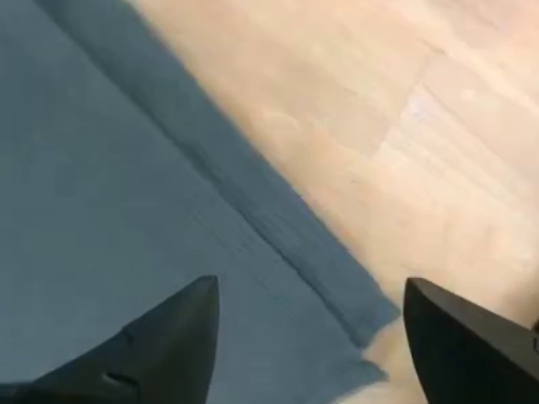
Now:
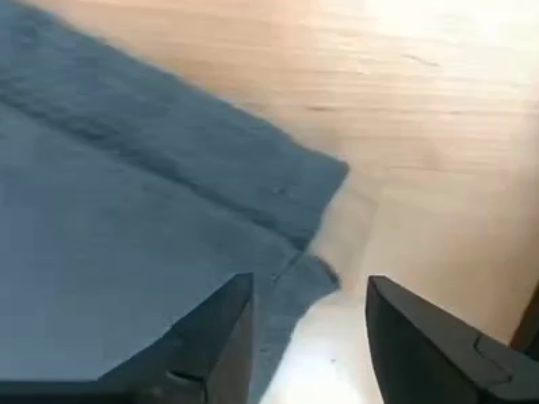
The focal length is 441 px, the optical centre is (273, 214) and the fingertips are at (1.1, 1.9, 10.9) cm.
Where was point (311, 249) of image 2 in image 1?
[366, 354]
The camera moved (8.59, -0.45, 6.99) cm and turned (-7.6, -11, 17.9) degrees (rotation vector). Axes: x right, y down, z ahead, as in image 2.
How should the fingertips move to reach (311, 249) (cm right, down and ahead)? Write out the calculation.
Same point in image 1: (366, 354)
Lens distortion: small
Corrected for the turn = (366, 354) rotated by (7.6, 11, -17.9) degrees = (486, 250)
Shift in x = 486 − 311 = 175 px
Pixels from centre = 486 − 273 = 213 px
Depth = (focal length × move right − pixels from centre × move ahead) / shift = (441 × 8.59 − 213 × 6.99) / 175 = (3788.19 − 1488.87) / 175 = 2299.32 / 175 = 13.1 cm
Right of the camera = (x − centre x) × depth / focal length = (311 − 273) × 13.1 / 441 = 1.1 cm
Down from the camera = (y − centre y) × depth / focal length = (249 − 214) × 13.1 / 441 = 1.0 cm
From the fingertips = (right, down, depth) − fingertips = (1.1, 1.0, 13.1) − (1.1, 1.9, 10.9) = (0.0, -0.9, 2.2) cm
Between the fingers? no
